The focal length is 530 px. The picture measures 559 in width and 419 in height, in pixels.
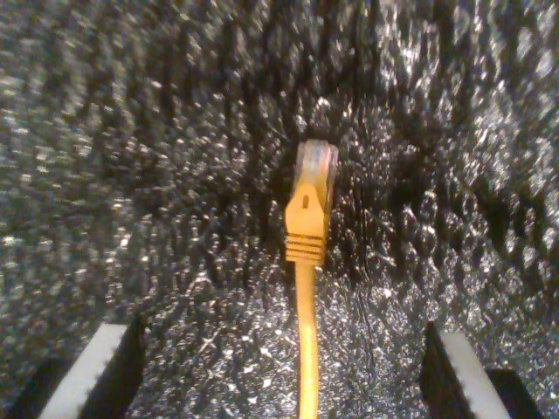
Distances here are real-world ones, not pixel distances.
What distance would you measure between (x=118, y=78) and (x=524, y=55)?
12.0 cm

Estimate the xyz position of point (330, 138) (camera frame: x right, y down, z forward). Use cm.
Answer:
(1.4, -2.1, 16.4)

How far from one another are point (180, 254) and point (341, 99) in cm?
7.1

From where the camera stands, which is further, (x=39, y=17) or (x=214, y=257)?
(x=214, y=257)

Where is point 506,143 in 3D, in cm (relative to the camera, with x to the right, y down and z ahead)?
(6.8, -2.0, 16.5)

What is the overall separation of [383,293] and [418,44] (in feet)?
0.264

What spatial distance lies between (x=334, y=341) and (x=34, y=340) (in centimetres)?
10.2

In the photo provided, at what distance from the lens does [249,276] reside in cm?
17.7

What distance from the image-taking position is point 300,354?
0.611 feet

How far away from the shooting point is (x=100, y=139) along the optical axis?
162 millimetres

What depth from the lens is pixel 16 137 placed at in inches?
6.34

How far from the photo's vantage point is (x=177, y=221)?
0.559ft

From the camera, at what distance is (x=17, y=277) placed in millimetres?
175

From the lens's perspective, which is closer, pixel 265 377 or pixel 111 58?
pixel 111 58

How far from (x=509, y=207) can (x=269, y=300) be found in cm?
8.3

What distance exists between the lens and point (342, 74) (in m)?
0.158

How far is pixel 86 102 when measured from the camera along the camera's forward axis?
0.159 metres

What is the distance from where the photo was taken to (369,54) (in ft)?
0.514

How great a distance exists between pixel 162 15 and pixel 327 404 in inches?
5.58

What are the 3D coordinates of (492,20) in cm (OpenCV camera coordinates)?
(6.0, -5.4, 15.5)

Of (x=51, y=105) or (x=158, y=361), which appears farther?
(x=158, y=361)
